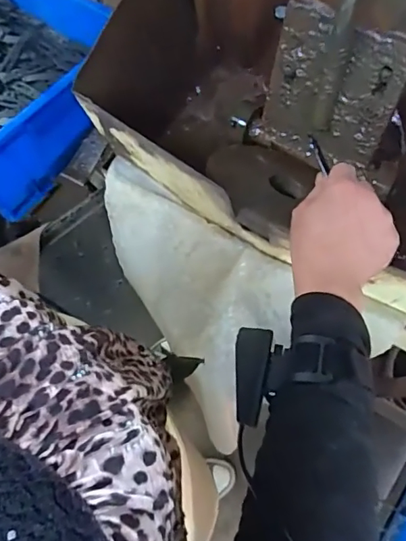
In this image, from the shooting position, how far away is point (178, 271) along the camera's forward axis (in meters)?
0.59

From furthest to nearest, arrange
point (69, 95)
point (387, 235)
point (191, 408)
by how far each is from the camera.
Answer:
point (191, 408) > point (69, 95) > point (387, 235)

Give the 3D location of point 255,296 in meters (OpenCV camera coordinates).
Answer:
(0.061, 0.030, 0.553)

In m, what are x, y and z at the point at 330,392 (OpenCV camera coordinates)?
(0.082, 0.078, 0.303)

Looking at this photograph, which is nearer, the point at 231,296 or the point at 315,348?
the point at 315,348

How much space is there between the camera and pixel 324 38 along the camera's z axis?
0.50m

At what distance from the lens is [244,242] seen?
54.7 cm

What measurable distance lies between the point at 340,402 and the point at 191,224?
0.31 meters

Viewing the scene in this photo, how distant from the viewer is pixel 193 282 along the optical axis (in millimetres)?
584

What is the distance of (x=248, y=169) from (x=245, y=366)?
291mm

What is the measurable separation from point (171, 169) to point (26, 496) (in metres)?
0.37

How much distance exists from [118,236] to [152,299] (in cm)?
9.3

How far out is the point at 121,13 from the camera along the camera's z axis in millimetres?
525

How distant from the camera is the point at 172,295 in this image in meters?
0.61

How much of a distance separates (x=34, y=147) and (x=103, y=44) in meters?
0.19

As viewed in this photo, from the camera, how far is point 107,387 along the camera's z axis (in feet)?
0.77

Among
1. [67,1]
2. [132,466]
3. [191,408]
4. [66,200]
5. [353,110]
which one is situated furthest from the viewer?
[66,200]

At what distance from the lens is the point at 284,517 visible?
269mm

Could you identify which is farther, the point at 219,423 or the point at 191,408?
the point at 191,408

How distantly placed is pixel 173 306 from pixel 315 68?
1.086 feet

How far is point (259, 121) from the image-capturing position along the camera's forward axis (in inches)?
23.99

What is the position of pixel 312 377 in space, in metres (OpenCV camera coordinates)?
(0.072, 0.070, 0.310)
